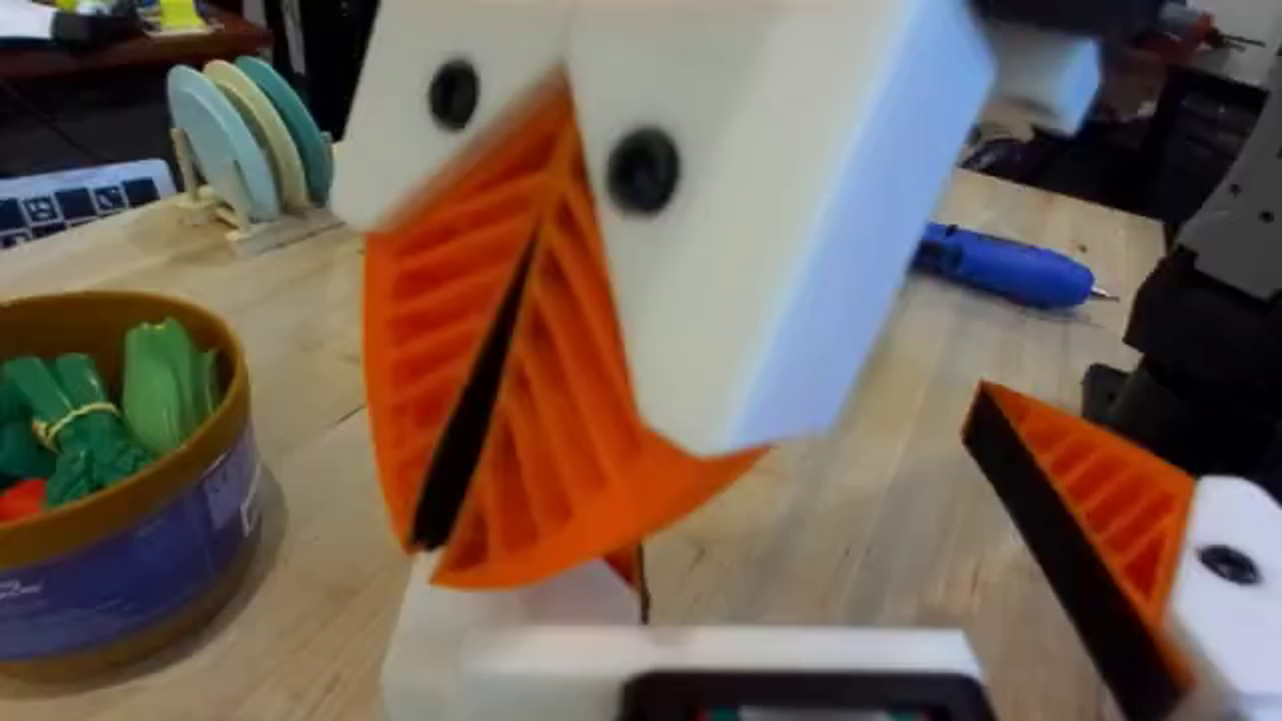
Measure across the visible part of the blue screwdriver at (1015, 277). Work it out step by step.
Actual size ≈ 4.5 cm
Edges: (1010, 299), (1024, 245)
Apparent size = √((1024 − 1010)² + (299 − 245)²) = 56 px
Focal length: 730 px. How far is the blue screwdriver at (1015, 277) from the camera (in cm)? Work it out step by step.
Depth = focal length × actual size / apparent size = 730 × 4.5 / 56 = 58.7 cm
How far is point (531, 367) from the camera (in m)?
0.122
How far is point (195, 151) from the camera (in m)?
0.542
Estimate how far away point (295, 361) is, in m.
0.446
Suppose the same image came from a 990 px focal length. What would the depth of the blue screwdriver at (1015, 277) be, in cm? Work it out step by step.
Depth = focal length × actual size / apparent size = 990 × 4.5 / 56 = 79.6 cm
